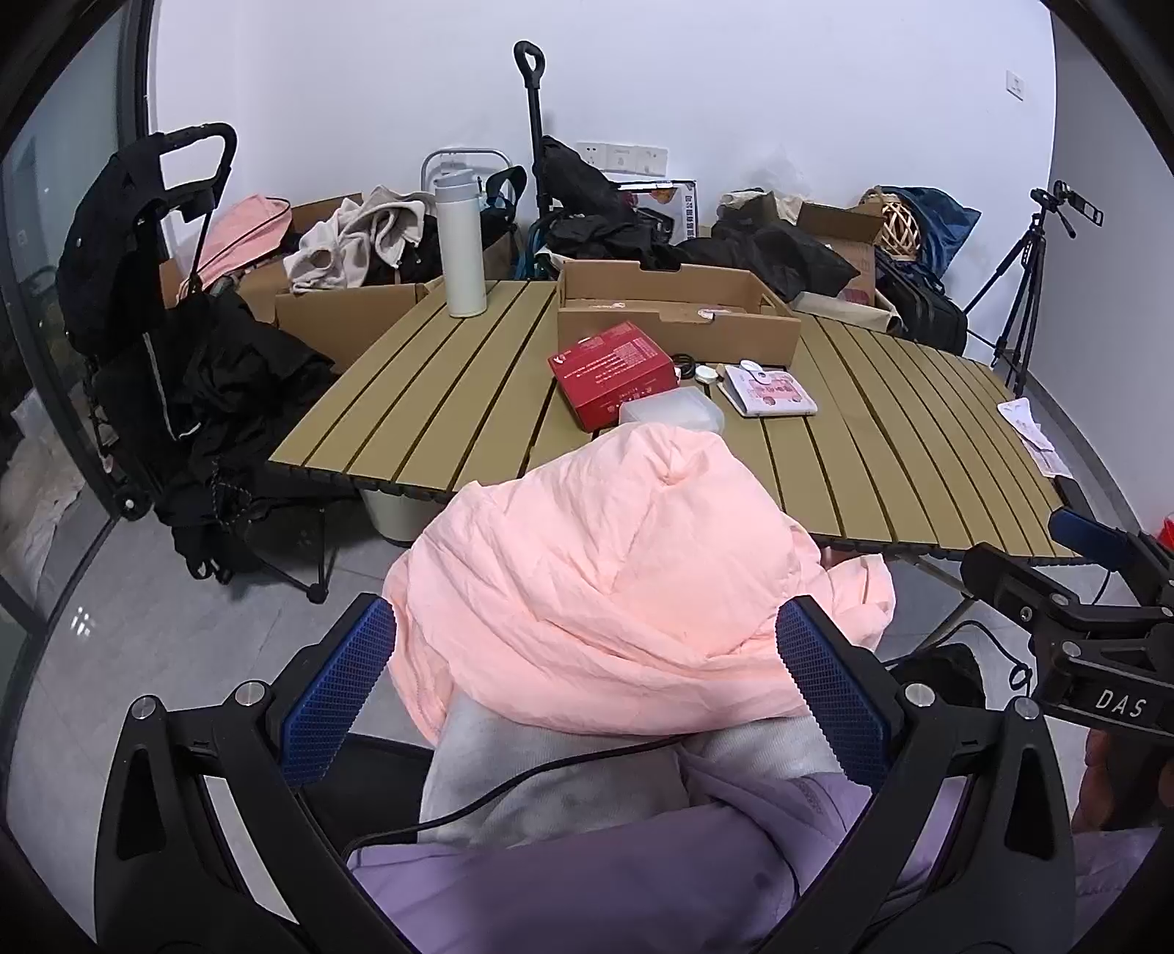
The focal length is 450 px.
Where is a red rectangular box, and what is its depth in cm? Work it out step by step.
Pixel: (617, 365)
Endpoints: (566, 398), (661, 349)
Apparent span = √((661 - 566)² + (398 - 349)²) = 107 px
True span ≈ 10.6 cm
Depth = focal length · true span / apparent span = 450 · 10.6 / 107 = 44.6 cm
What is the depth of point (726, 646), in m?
0.22
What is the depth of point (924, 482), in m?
0.40
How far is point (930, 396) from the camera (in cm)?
54.0
